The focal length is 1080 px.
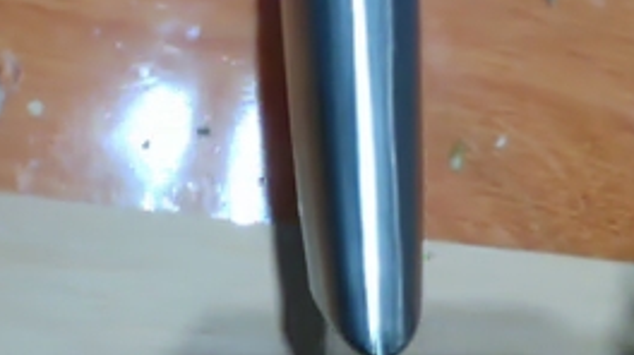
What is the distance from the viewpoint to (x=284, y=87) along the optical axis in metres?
0.309

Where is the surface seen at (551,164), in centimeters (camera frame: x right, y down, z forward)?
(6.4, -0.3, 31.2)

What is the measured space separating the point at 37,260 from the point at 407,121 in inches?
5.37

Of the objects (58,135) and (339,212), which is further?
(58,135)

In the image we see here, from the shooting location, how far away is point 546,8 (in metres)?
0.316

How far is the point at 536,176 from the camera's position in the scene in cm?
31.2

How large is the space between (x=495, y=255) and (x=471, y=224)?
0.014m

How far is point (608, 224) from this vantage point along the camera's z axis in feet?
1.023

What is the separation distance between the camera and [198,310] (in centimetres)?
28.4

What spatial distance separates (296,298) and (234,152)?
47mm

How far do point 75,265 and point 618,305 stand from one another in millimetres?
144

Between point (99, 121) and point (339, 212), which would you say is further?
point (99, 121)

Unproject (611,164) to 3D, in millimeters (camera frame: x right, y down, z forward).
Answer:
(80, -3, 314)

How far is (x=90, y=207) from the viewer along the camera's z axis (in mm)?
284

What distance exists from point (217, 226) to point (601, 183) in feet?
0.352

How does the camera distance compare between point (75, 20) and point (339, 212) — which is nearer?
point (339, 212)

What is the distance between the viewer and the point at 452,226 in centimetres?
30.9

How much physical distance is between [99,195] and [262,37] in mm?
64

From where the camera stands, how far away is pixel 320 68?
0.181 meters

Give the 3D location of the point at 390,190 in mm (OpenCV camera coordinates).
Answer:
(12, 2, 180)

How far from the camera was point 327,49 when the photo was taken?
180 millimetres
